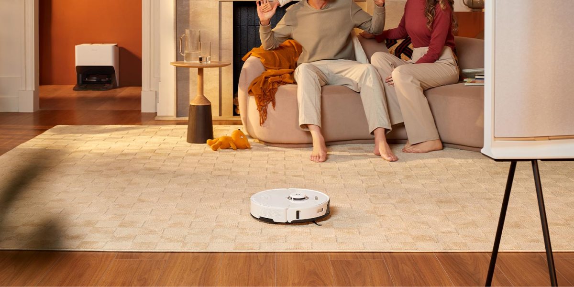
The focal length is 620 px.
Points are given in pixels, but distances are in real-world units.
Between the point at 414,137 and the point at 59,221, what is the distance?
3607 mm

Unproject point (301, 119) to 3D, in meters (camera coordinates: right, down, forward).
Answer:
(0.09, -0.14, 3.77)

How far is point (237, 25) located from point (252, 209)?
3330mm

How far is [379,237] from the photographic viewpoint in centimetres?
227

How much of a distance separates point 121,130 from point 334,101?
1.67 meters

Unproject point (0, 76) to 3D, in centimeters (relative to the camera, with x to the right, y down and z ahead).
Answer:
(-255, -59, 552)

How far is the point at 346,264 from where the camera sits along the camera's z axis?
6.61 ft

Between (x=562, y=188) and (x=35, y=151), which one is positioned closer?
(x=35, y=151)

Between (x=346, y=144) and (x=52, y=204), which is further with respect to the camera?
(x=346, y=144)

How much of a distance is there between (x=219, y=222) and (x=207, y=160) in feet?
3.95

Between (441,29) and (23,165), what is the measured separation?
145 inches

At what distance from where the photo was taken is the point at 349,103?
157 inches

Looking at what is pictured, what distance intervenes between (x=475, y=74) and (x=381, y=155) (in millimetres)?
989

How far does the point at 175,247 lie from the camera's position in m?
2.15

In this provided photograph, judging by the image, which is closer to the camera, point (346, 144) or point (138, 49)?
point (346, 144)

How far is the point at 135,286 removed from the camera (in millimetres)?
1831

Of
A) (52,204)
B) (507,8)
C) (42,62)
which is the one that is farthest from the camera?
(42,62)

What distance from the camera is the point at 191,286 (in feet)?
6.03

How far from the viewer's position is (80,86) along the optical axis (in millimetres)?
7465

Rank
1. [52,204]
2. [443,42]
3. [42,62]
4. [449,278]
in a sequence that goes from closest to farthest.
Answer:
[449,278]
[52,204]
[443,42]
[42,62]

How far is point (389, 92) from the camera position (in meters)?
4.00

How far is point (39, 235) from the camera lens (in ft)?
1.31

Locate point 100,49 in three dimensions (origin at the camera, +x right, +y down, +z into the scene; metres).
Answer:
(-2.28, -1.15, 7.57)
